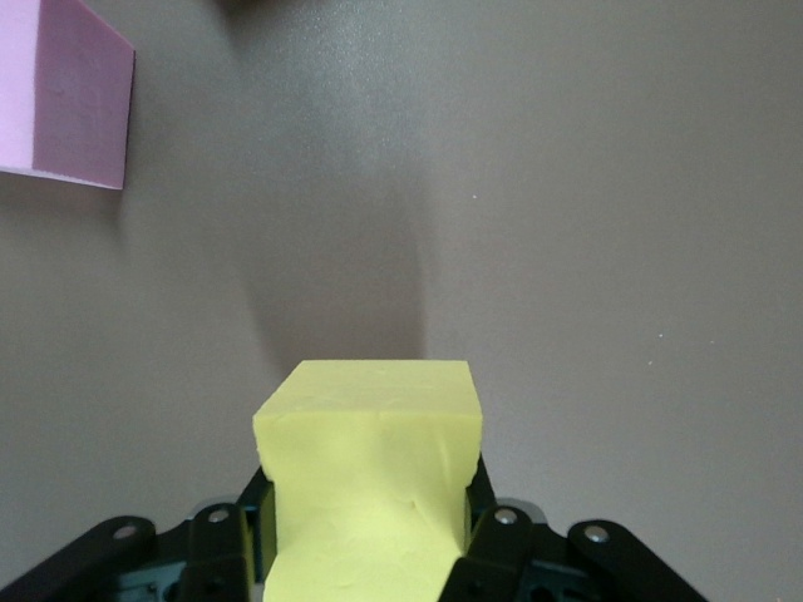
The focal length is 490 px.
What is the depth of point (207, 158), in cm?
21.6
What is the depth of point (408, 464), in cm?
13.1
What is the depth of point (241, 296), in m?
0.226
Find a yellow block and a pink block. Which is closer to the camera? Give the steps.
Yellow block: pixel (369, 444), depth ≈ 12.9 cm
Pink block: pixel (65, 63), depth ≈ 16.5 cm
Comparison: 12.9 < 16.5
Closer: yellow block
